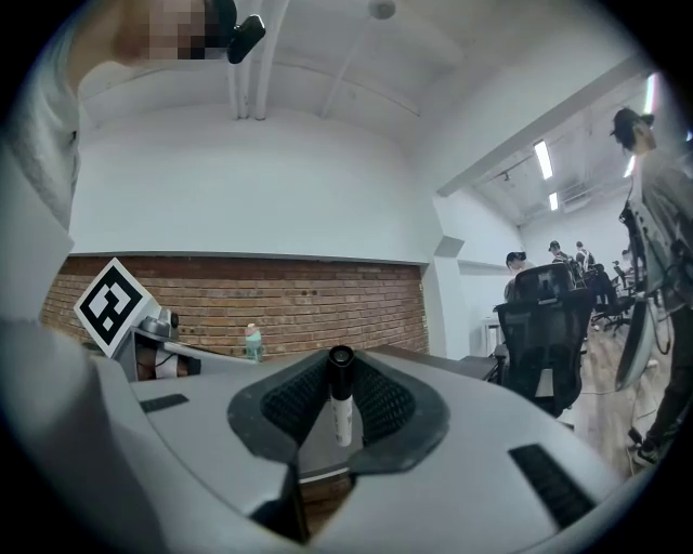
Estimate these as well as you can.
> Report the depth value at the marker seen at (x=341, y=399). Answer in inches. Return JSON.
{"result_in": 4.1}
> Now find how far the spot at pixel (x=315, y=122) is from the marker seen at (x=341, y=399). Answer in inches. Return JSON.
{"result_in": 81.9}
> What's the distance from my viewpoint to the spot at pixel (x=481, y=192) (inches)? Return JSON.
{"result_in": 102.1}
